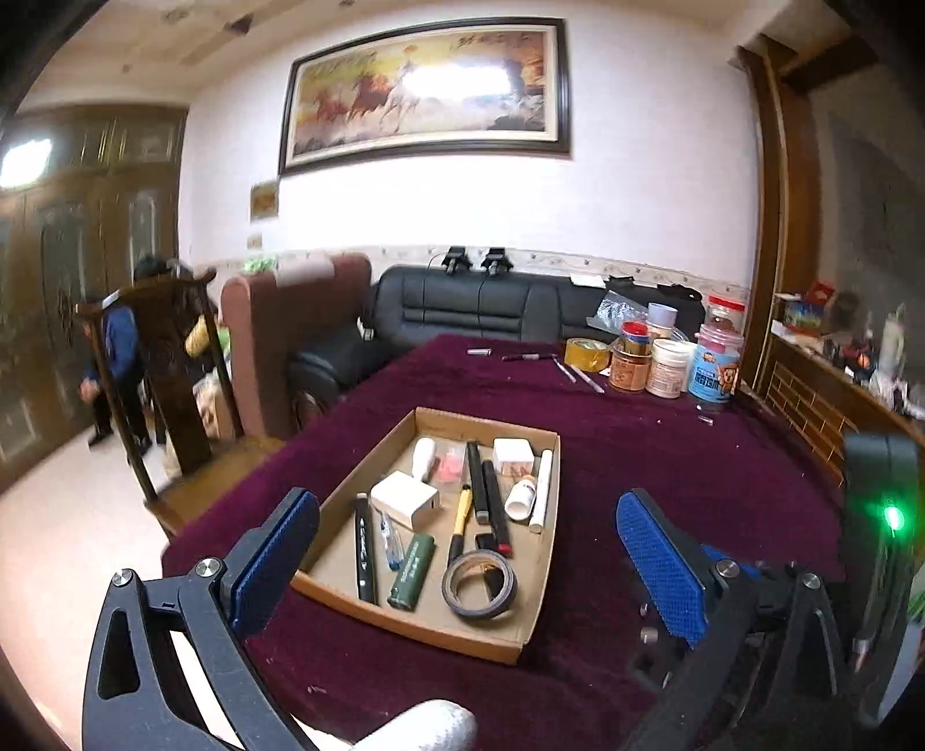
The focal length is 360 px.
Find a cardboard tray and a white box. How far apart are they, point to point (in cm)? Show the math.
Cardboard tray: at (322, 567), depth ≈ 27.6 cm
White box: at (399, 496), depth ≈ 33.9 cm
Gap in the image plane ≈ 8.5 cm
Depth gap = 33.9 − 27.6 = 6.3 cm
Total distance = √(gap in the image plane² + depth gap²) = √(8.5² + 6.3²) = 10.6 cm
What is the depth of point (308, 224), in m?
2.034
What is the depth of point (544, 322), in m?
1.678
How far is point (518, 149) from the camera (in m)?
1.607
